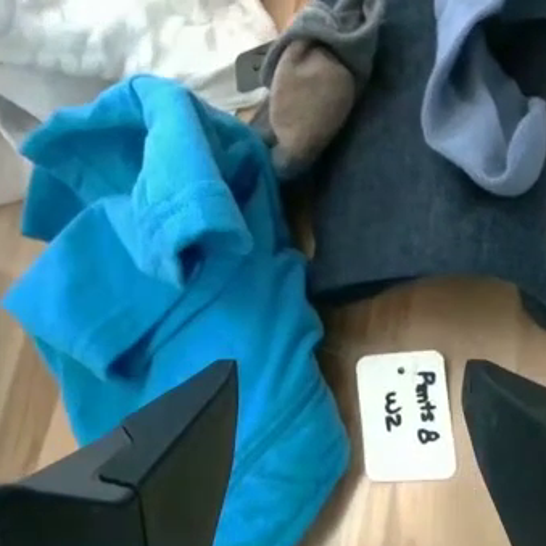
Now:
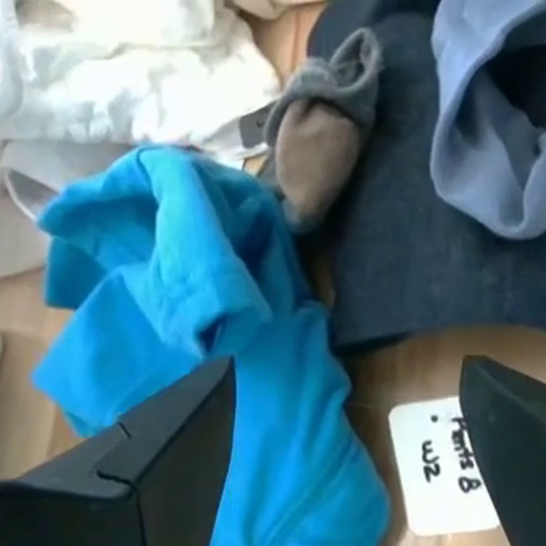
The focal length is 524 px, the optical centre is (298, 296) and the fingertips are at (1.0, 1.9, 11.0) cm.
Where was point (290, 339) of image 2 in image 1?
[267, 282]
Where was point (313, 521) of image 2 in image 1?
[275, 455]
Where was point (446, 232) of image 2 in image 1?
[430, 183]
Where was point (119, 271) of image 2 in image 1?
[101, 202]
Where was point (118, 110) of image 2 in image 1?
[113, 44]
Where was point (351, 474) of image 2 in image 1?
[315, 414]
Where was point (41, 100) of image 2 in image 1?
[33, 24]
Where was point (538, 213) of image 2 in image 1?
[521, 168]
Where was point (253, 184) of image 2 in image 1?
[245, 130]
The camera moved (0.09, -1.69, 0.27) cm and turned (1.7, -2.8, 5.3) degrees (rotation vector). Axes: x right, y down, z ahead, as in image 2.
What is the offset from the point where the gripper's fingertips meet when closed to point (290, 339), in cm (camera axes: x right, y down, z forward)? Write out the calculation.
Same point in image 1: (267, 282)
Lens distortion: small
Without the rotation = (267, 282) rotated by (-1.7, 2.8, -5.3) degrees = (292, 299)
Shift in y = 299 − 339 = -40 px
Pixels from centre = 299 − 296 = 3 px
Depth = (focal length × move down − pixels from centre × move ahead) / shift = (524 × (-1.69) − 3 × 0.27) / (-40) = (-885.56 − 0.81) / (-40) = -886.37 / (-40) = 22.2 cm
Right of the camera = (x − centre x) × depth / focal length = (290 − 298) × 22.2 / 524 = -0.3 cm
Down from the camera = (y − centre y) × depth / focal length = (339 − 296) × 22.2 / 524 = 1.8 cm
Offset = (right, down, depth) − fingertips = (-0.3, 1.8, 22.2) − (1.0, 1.9, 11.0) = (-1.3, -0.1, 11.2) cm
Would the fingertips close on that exact spot? no
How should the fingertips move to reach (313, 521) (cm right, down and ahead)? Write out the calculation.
Same point in image 1: (275, 455)
Lens distortion: small
Without the rotation = (275, 455) rotated by (-1.7, 2.8, -5.3) degrees = (316, 472)
Shift in y = 472 − 521 = -49 px
Pixels from centre = 472 − 296 = 176 px
Depth = (focal length × move down − pixels from centre × move ahead) / shift = (524 × (-1.69) − 176 × 0.27) / (-49) = (-885.56 − 47.52) / (-49) = -933.08 / (-49) = 19.0 cm
Right of the camera = (x − centre x) × depth / focal length = (313 − 298) × 19.0 / 524 = 0.5 cm
Down from the camera = (y − centre y) × depth / focal length = (521 − 296) × 19.0 / 524 = 8.2 cm
Offset = (right, down, depth) − fingertips = (0.5, 8.2, 19.0) − (1.0, 1.9, 11.0) = (-0.5, 6.3, 8.0) cm
Would the fingertips close on that exact spot? no
